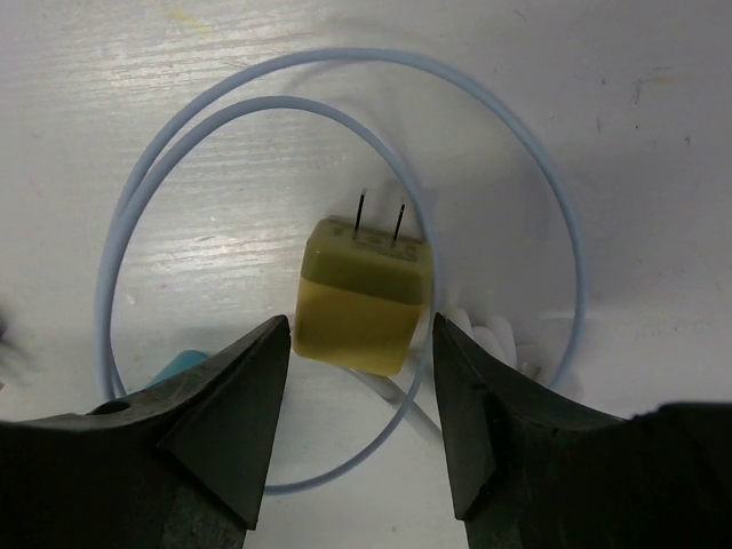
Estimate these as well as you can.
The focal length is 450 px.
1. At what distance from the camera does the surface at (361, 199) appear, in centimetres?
About 16 cm from the camera.
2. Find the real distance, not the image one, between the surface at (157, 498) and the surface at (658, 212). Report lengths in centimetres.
Estimated: 16 cm.
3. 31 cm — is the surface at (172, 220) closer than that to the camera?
Yes
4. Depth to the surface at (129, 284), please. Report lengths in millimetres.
Approximately 178 mm.
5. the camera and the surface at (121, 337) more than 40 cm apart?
No
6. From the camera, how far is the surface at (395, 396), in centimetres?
19 cm.
